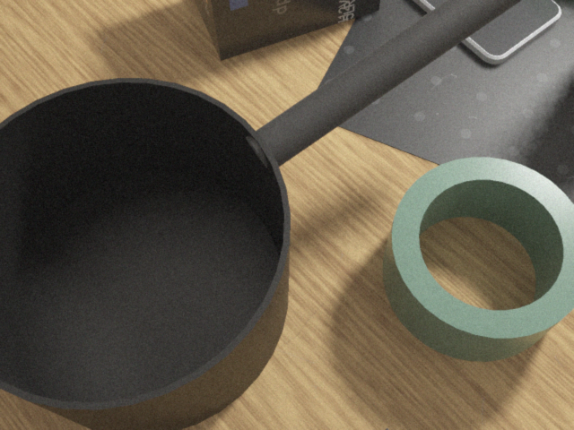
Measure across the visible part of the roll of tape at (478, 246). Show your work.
Real size ≈ 11.4 cm
Opposite edges: (478, 157), (478, 361)
Size in the image = 361 − 157 = 204 px
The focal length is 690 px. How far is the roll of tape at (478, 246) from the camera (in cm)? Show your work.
Depth = focal length × real size / size in the image = 690 × 11.4 / 204 = 38.6 cm
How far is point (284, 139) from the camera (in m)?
0.342
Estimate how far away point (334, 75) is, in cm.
47.4
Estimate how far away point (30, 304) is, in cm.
40.2
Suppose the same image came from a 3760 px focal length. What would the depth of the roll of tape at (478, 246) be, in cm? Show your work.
Depth = focal length × real size / size in the image = 3760 × 11.4 / 204 = 210.1 cm
